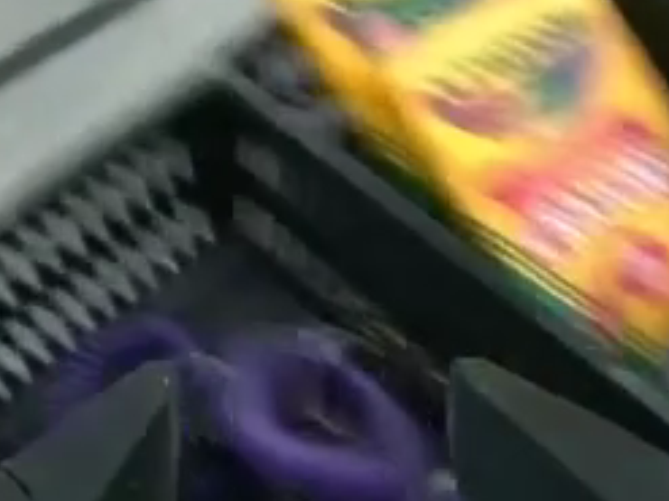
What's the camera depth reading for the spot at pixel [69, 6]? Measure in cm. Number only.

153.8

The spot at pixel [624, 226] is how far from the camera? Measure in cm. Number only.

22.8

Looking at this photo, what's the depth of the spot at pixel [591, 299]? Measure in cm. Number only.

22.1

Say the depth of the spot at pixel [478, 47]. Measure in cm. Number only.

22.7

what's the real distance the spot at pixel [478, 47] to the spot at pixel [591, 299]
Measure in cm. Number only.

6.9

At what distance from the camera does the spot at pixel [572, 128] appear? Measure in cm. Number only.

23.0

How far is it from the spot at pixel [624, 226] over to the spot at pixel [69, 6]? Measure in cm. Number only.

148.7

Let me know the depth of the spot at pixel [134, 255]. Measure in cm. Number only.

22.7

